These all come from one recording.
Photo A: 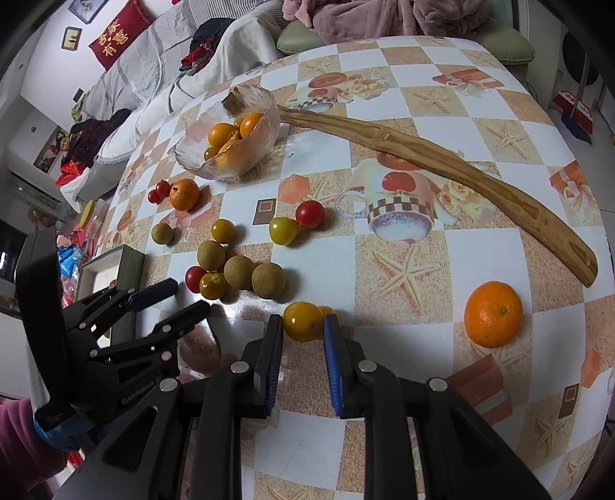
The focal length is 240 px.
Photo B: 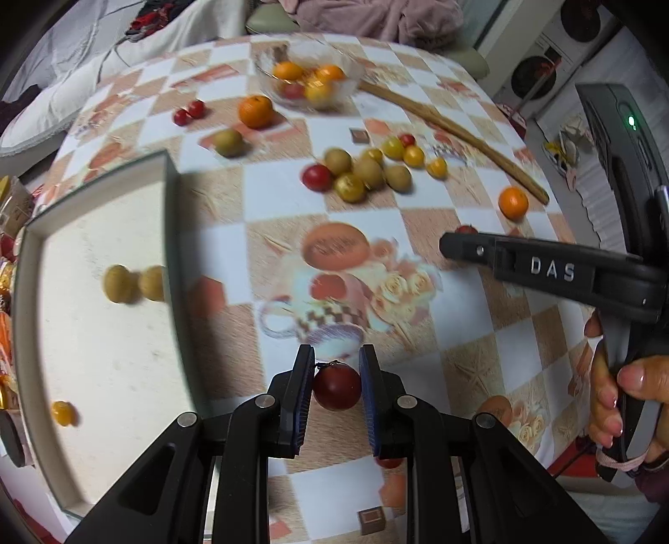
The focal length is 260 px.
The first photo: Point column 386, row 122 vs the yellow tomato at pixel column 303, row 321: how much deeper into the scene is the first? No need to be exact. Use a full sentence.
Seen from the camera, point column 386, row 122 lies further off than the yellow tomato at pixel column 303, row 321 by about 0.07m.
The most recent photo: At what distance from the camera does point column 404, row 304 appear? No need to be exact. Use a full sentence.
Point column 404, row 304 lies at roughly 0.19m from the camera.
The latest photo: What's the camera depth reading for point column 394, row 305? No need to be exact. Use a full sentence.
From the lens, point column 394, row 305 is about 0.19m away.
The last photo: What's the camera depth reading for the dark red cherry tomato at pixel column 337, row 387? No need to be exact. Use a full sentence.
From where the picture was taken, the dark red cherry tomato at pixel column 337, row 387 is about 0.11m away.
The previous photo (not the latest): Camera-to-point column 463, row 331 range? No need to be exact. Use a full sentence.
Point column 463, row 331 appears at a camera distance of 0.12m.
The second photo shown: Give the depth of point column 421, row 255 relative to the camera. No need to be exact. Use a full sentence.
Point column 421, row 255 lies at roughly 0.21m from the camera.
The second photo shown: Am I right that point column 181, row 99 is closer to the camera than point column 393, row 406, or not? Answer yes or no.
No.
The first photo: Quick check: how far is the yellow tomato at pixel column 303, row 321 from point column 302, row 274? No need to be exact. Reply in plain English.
Straight-line distance, the yellow tomato at pixel column 303, row 321 to point column 302, row 274: 0.06m.
